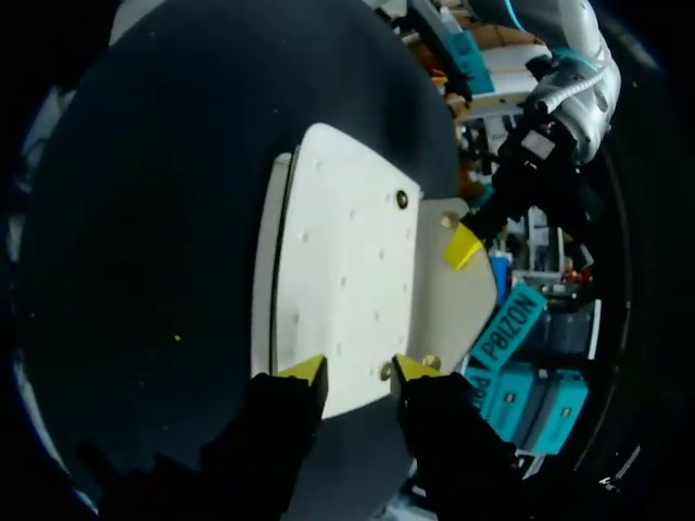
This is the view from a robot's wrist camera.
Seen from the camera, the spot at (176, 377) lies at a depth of 10.9 centimetres.
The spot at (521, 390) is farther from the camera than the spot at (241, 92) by 52.5 centimetres.
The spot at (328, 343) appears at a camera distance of 14.3 centimetres.
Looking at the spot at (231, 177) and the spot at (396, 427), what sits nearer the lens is the spot at (231, 177).
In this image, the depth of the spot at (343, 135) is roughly 14.0 centimetres.
